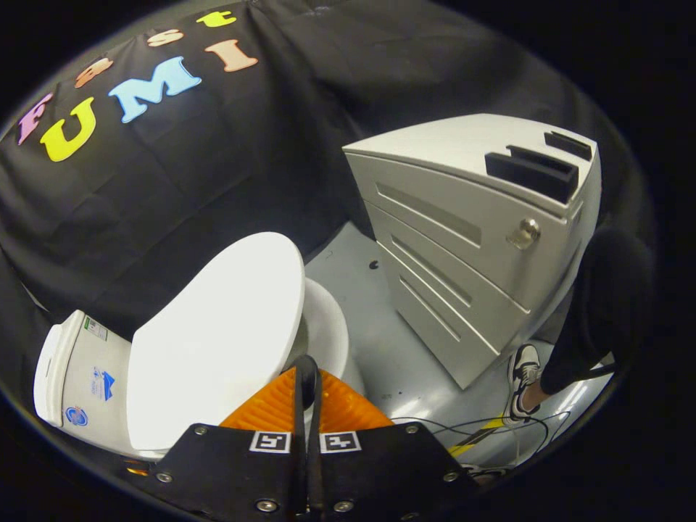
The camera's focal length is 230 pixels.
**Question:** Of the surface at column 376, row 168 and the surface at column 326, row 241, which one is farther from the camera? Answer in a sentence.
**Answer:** The surface at column 326, row 241 is farther.

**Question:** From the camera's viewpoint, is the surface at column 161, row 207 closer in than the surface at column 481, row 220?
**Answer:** no

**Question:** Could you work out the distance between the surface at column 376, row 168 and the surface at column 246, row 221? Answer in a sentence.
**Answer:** I get 33.5 inches.

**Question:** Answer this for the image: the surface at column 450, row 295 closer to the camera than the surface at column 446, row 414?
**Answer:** yes

